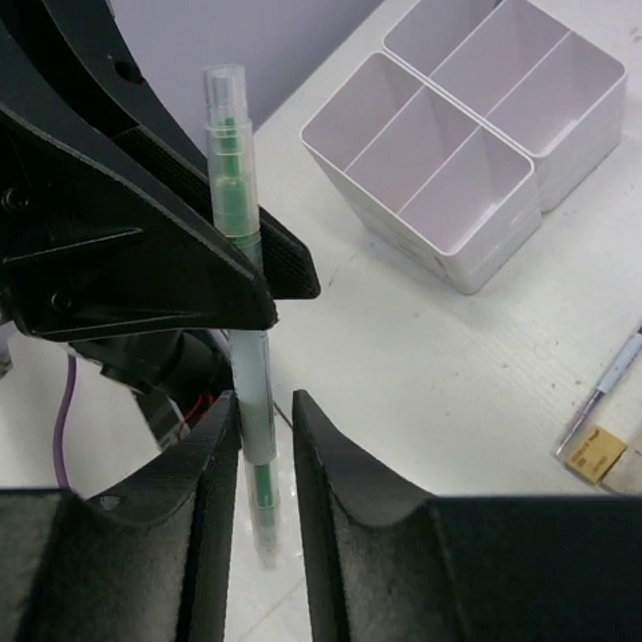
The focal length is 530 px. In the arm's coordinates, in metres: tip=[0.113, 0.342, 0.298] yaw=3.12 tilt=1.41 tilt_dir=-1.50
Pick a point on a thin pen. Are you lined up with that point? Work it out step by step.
Thin pen: pixel (621, 368)
Where the gripper would land, going straight down: (478, 525)
Gap right in the image ≈ 0.112 m
Gap up in the image ≈ 0.092 m
Image right, in the arm's axes = (cos(yaw), sin(yaw)) = (cos(3.12), sin(3.12)) = (-1.000, 0.022)
Image up, in the arm's axes = (-sin(yaw), cos(yaw)) = (-0.022, -1.000)
Move = gap right × image right + gap up × image up = 0.112 × (-1.000, 0.022) + 0.092 × (-0.022, -1.000) = (-0.114, -0.090) m
Target = tip + move = (0.113, 0.342) + (-0.114, -0.090) = (-0.001, 0.252) m
Length of the move = √((-0.114)² + (-0.090)²) = 0.145 m
Lined up (within 0.02 m)? 0.145 ≥ 0.02, so no
